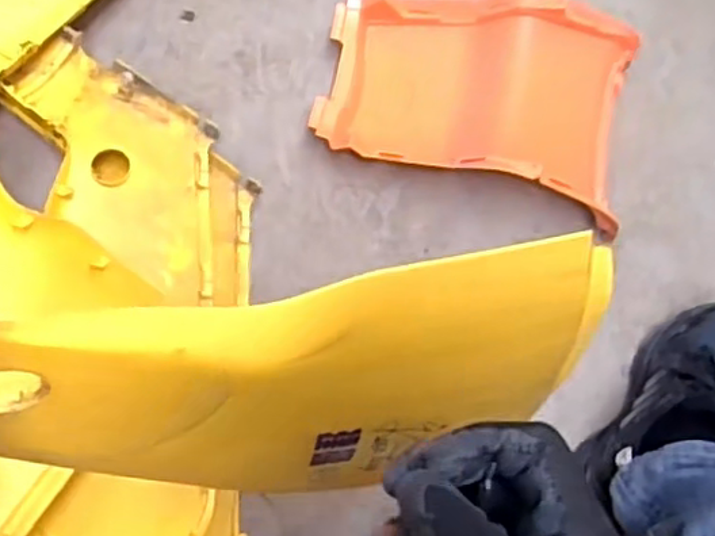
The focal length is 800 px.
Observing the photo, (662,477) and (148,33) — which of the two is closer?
(662,477)

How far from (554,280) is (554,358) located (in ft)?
0.21

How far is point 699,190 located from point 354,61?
41.9cm

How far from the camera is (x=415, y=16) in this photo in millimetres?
981

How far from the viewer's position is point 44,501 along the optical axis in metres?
0.66

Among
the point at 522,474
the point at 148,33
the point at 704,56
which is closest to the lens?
the point at 522,474

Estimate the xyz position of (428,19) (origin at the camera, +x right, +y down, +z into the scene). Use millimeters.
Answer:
(77, -288, 979)

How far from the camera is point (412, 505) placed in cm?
30.0

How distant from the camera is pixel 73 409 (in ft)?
1.25

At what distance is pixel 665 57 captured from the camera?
1090 mm

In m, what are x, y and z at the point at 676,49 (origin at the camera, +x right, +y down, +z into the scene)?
(0.386, -0.267, 1.086)

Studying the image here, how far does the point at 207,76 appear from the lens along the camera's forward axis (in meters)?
0.95

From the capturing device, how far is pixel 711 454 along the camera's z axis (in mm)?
735

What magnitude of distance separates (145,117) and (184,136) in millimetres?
52

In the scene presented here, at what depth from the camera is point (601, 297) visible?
47.0 centimetres

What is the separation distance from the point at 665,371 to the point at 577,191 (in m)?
0.22

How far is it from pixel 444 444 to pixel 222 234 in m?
0.58

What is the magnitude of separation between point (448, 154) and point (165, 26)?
0.37 metres

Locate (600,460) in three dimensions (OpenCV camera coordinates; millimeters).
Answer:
(232, 191, 814)

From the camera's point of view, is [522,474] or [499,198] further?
[499,198]

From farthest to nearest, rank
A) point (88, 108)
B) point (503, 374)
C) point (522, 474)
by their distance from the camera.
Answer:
point (88, 108) > point (503, 374) > point (522, 474)

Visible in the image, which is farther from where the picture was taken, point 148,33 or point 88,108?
point 148,33

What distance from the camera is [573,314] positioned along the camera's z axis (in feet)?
1.50
